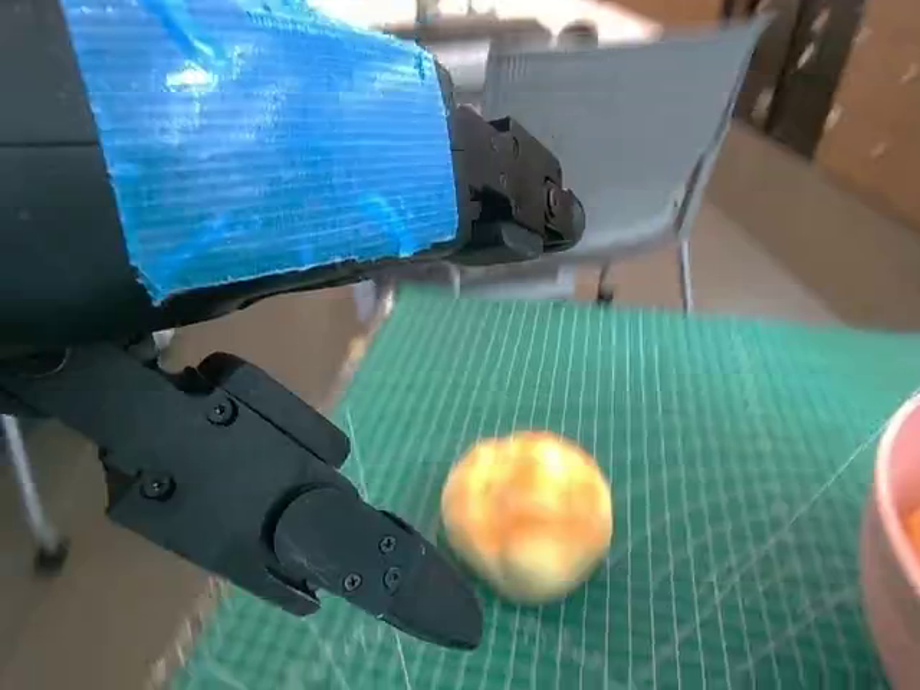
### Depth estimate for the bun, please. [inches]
9.2

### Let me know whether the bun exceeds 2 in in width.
yes

